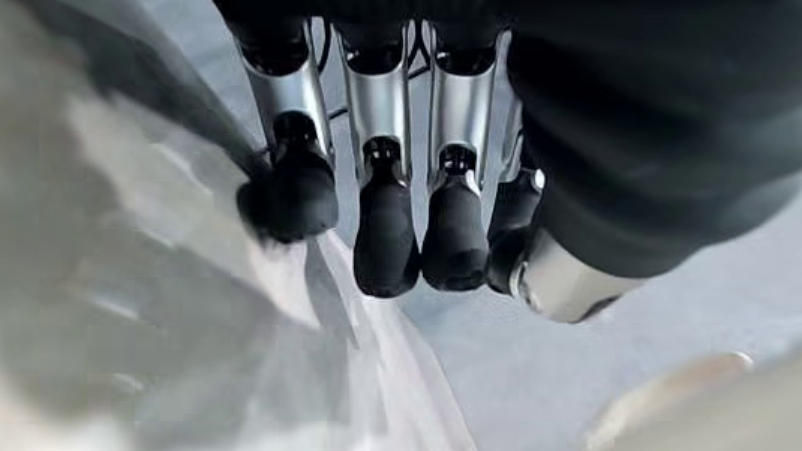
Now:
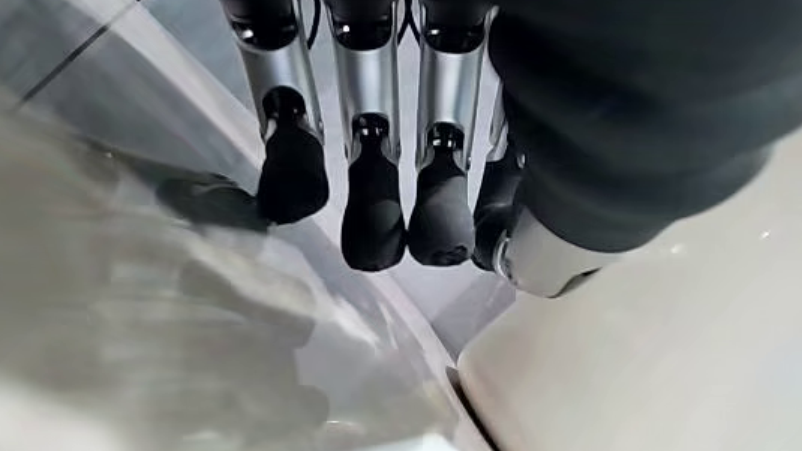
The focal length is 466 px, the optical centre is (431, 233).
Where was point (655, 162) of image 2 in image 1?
on the gripper
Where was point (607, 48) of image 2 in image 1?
on the gripper
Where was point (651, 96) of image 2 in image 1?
on the gripper
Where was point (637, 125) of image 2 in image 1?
on the gripper
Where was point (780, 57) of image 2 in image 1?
on the gripper
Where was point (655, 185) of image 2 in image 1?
on the gripper
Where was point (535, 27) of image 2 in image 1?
on the gripper
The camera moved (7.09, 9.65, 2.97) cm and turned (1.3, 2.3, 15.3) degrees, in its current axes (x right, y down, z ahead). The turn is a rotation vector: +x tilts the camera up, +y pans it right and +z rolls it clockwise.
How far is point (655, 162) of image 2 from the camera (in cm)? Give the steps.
Match in image 1: it moves with the camera, so can't triangulate
Estimated depth: about 6.5 cm
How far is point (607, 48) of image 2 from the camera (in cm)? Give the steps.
Match in image 1: it moves with the camera, so can't triangulate
Estimated depth: about 5.6 cm
